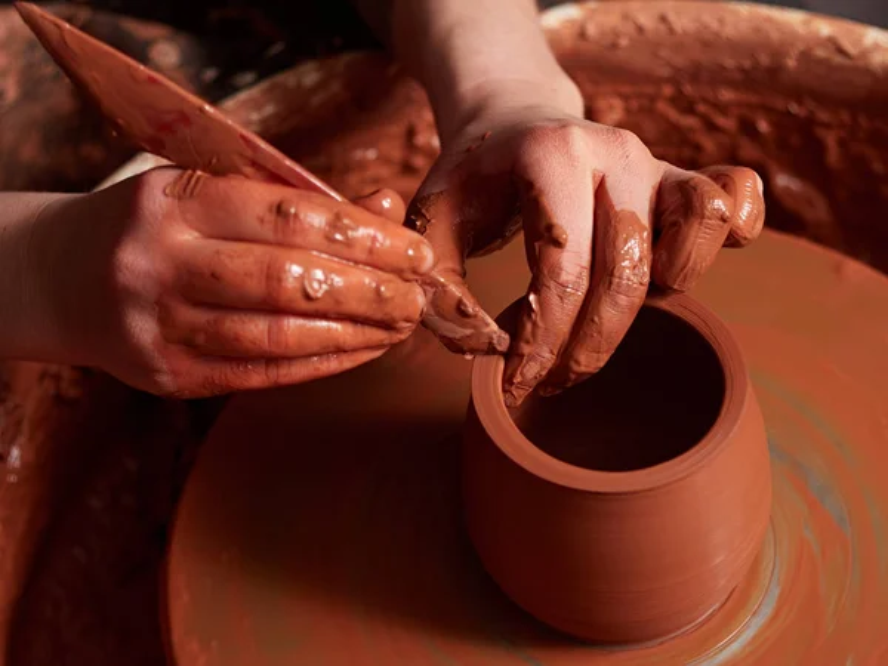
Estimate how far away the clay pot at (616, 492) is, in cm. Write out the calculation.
Opposite edges: (652, 295), (650, 641)
Physical size ≈ 11.4 cm
Size in the image = √((652 - 650)² + (641 - 295)²) = 346 px
Focal length ≈ 1900 px
Depth = focal length · physical size / size in the image = 1900 · 11.4 / 346 = 62.6 cm
